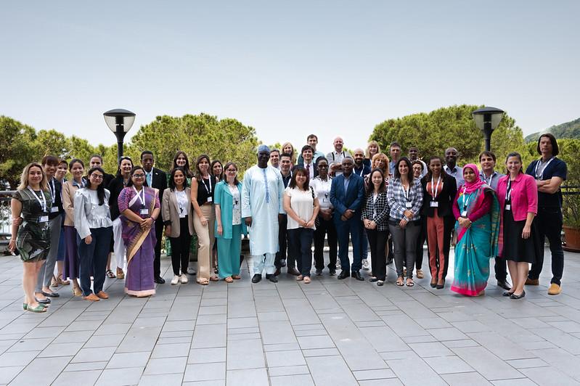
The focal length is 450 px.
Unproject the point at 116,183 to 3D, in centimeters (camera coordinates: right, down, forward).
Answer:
(-246, -13, 631)

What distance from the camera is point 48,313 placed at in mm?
5129

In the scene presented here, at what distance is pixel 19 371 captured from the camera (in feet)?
11.6

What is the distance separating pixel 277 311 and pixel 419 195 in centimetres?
251

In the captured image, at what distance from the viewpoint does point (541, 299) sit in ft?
18.0

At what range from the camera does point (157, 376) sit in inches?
133

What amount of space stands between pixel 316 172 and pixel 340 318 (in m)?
3.18

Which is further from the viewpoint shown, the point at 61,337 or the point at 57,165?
the point at 57,165

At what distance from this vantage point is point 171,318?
4.84 metres

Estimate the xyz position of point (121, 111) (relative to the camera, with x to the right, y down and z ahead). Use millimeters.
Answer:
(-3166, -1535, 8375)

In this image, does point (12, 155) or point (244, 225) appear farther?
point (12, 155)

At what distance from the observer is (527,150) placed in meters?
24.1

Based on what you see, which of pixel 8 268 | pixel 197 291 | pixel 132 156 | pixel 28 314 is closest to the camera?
pixel 28 314

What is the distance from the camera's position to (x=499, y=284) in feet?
20.1

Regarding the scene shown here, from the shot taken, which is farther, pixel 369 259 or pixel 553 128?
pixel 553 128

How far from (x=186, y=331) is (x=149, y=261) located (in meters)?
1.79

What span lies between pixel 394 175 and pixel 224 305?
290 centimetres

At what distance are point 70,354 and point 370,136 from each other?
1350 inches

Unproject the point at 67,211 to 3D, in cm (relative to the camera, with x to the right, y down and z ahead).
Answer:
(-285, 24, 571)

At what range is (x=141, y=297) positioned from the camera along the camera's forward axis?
572 cm

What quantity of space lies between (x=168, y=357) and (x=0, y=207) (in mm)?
7885

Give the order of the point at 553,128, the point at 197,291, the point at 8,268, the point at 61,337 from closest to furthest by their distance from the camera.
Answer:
the point at 61,337 → the point at 197,291 → the point at 8,268 → the point at 553,128

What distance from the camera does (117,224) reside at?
6.48 metres
